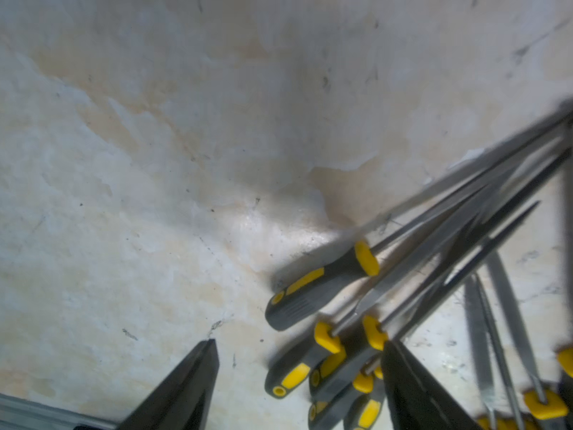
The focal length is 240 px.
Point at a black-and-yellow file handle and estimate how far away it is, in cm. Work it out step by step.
Position in the image: (294, 303)
Edges: (267, 319), (372, 254)
Size in pixels = sqrt((372 - 267)**2 + (319 - 254)**2) = 123 px
Physical size ~ 6.1 cm
Distance = focal length * physical size / size in pixels = 240 * 6.1 / 123 = 11.9 cm
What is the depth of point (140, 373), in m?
0.18
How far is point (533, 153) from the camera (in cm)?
9.2
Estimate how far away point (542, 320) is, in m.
0.12
